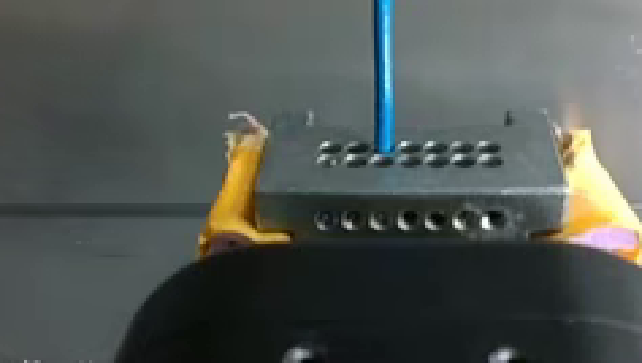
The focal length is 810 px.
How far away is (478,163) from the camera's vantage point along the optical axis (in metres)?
0.12

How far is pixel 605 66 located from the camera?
217mm

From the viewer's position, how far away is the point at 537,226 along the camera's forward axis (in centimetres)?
11.1

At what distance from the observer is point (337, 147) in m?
0.12

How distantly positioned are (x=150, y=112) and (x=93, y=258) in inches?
2.04

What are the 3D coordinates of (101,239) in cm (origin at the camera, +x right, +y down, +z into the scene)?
(-6.9, 1.9, 26.4)

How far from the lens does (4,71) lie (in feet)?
0.86

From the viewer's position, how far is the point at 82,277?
268 mm

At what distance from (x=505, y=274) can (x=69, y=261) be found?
211mm

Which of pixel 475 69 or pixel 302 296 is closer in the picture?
pixel 302 296

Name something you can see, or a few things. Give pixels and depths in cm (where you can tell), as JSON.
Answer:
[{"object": "grey connector", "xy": [413, 177], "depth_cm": 11.3}, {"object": "blue cable", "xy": [386, 9]}]

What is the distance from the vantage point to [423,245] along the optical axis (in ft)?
0.29

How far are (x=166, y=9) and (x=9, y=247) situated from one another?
0.312ft

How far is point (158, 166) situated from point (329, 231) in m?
0.15

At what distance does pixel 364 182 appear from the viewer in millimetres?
113

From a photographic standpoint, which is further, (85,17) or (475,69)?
(85,17)

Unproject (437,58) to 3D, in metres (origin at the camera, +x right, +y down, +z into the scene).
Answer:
(0.033, -0.035, 0.228)

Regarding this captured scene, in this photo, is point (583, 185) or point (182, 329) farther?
point (583, 185)
